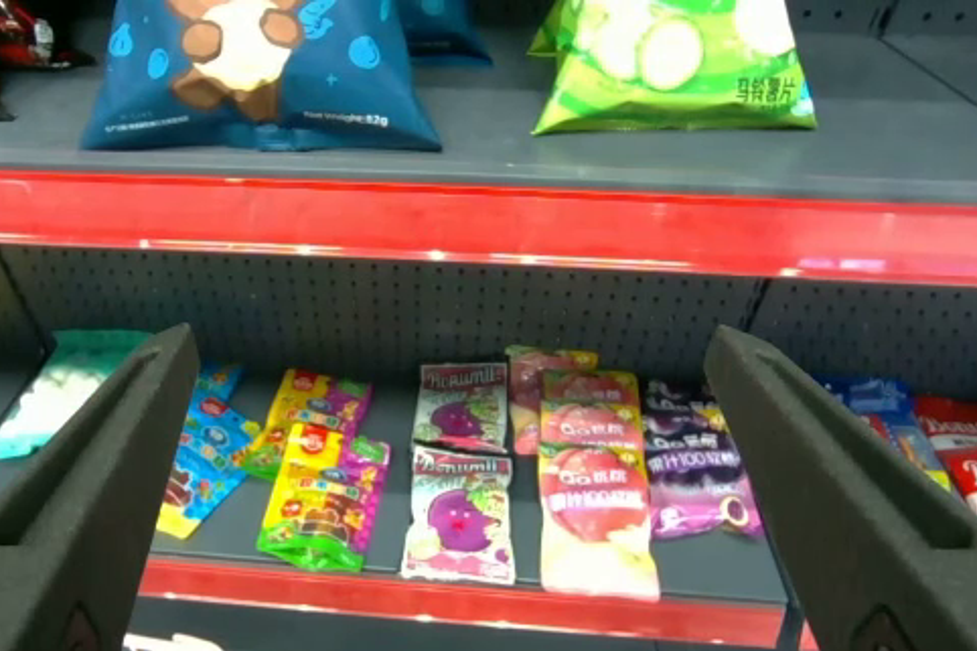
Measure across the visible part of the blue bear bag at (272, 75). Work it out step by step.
True size ≈ 17.2 cm
Opposite edges: (106, 75), (410, 75)
Size in the image = 410 - 106 = 304 px
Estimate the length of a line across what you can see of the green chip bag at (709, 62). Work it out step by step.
True size ≈ 14.0 cm
Opposite edges: (560, 66), (799, 61)
Size in the image = sqrt((799 - 560)^2 + (66 - 61)^2) = 239 px
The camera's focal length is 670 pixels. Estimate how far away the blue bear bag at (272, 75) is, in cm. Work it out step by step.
Distance from the camera = focal length * true size / size in the image = 670 * 17.2 / 304 = 37.9 cm
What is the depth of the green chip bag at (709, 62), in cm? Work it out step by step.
Distance from the camera = focal length * true size / size in the image = 670 * 14.0 / 239 = 39.2 cm
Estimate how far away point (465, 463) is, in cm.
73.7
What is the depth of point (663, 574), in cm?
65.3
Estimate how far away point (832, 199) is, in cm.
35.0
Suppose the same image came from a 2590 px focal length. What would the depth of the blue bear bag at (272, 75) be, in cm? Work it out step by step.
Distance from the camera = focal length * true size / size in the image = 2590 * 17.2 / 304 = 146.5 cm
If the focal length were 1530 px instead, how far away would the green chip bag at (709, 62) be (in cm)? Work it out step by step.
Distance from the camera = focal length * true size / size in the image = 1530 * 14.0 / 239 = 89.6 cm
